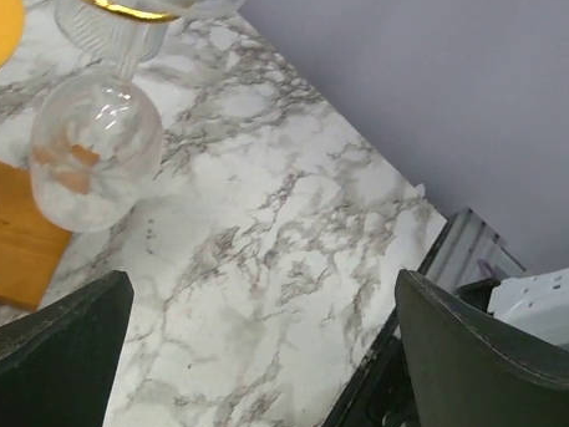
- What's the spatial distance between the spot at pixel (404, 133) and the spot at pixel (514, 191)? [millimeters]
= 187
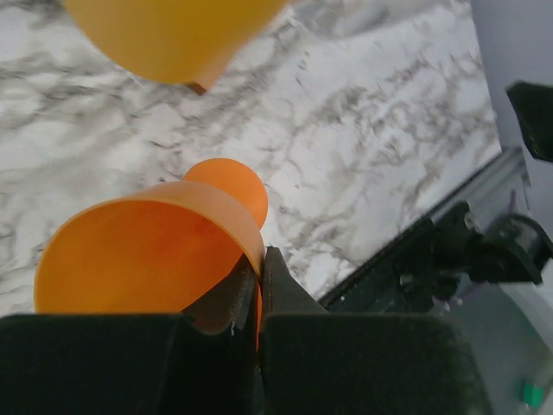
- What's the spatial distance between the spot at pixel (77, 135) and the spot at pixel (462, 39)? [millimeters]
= 592
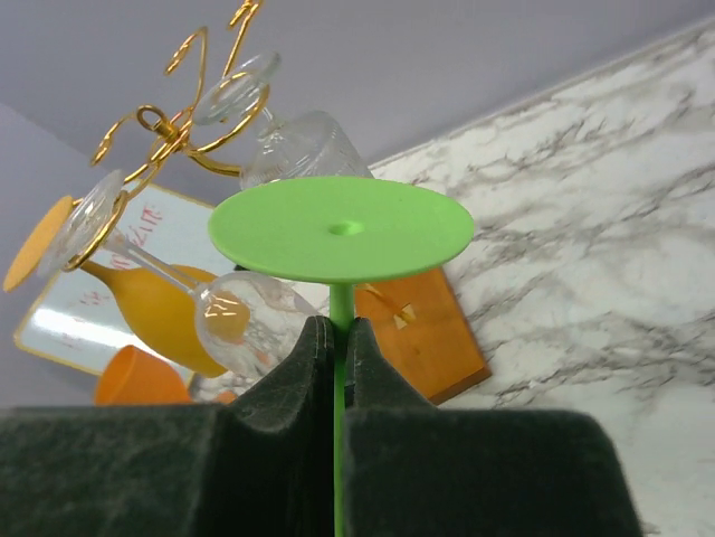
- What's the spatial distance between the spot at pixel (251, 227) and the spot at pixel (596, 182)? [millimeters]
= 444
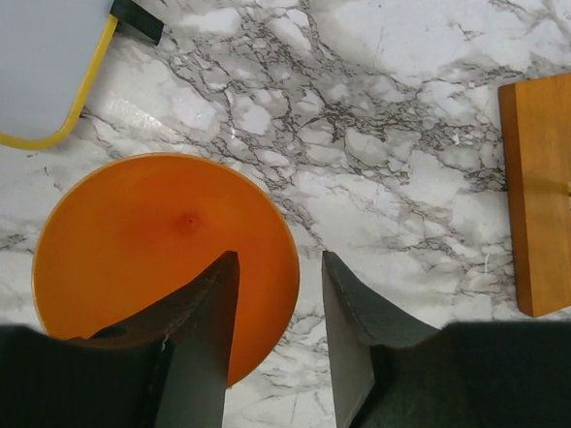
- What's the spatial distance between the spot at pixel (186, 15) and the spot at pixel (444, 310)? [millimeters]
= 322
